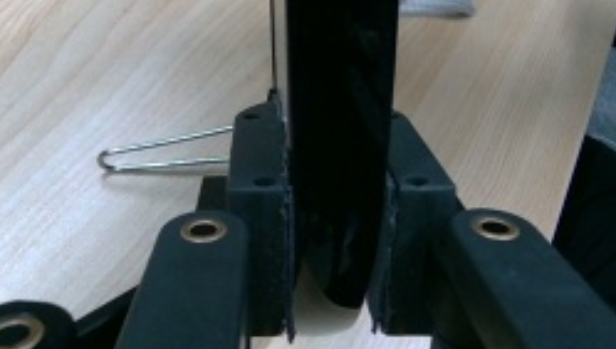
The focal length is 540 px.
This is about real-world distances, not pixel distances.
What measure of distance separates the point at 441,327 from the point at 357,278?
0.017 meters

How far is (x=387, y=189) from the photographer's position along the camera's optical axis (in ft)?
0.288

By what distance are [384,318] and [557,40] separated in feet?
0.978

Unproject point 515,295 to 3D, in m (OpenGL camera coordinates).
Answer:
(0.024, -0.014, -0.064)

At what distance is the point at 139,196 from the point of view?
214mm

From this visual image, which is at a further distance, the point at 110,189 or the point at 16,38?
the point at 16,38

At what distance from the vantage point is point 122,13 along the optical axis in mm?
268

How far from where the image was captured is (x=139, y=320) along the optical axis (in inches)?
2.35

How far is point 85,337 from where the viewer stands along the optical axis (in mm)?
66

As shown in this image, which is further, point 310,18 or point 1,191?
point 1,191

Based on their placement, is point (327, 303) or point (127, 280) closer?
point (327, 303)

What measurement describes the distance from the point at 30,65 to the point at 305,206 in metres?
0.204

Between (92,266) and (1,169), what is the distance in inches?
2.26

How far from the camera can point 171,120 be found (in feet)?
0.782

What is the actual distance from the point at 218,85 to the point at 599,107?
1.318m

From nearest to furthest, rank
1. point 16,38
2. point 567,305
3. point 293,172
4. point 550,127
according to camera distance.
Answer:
point 567,305 → point 293,172 → point 16,38 → point 550,127

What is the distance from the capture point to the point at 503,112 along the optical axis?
0.288 m

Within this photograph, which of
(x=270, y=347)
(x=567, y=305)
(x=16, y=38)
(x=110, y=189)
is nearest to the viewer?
(x=567, y=305)

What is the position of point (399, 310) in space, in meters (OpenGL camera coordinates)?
(0.015, -0.023, -0.091)

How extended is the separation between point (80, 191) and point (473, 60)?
0.721ft

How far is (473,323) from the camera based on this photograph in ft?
0.227

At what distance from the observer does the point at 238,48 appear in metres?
0.272

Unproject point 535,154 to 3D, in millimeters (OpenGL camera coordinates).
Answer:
(114, 10, -276)
